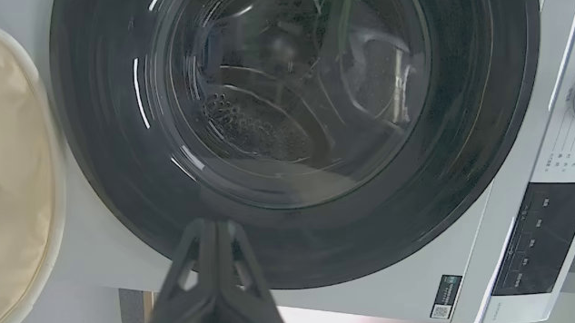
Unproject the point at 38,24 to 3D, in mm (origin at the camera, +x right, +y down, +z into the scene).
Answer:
(-278, -155, 475)

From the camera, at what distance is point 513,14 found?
42.5 cm

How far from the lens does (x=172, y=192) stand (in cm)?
51.3

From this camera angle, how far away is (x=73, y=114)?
461 mm

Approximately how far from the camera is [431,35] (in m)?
0.461

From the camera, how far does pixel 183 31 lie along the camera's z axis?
485 mm

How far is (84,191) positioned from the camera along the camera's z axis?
0.551 m

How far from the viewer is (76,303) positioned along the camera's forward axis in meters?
1.111

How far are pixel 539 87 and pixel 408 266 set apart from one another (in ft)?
0.775

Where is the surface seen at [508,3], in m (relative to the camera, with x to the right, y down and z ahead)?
(0.192, -0.139, 0.423)

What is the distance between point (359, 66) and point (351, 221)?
0.172 m

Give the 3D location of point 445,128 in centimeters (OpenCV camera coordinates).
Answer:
(15.6, -3.2, 47.3)

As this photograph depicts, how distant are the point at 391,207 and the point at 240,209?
17.0cm

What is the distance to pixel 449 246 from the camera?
0.537 metres

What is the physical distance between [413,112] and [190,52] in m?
0.249

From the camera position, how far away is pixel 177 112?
0.521 metres

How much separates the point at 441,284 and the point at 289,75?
1.005ft

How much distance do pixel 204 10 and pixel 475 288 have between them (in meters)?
0.447
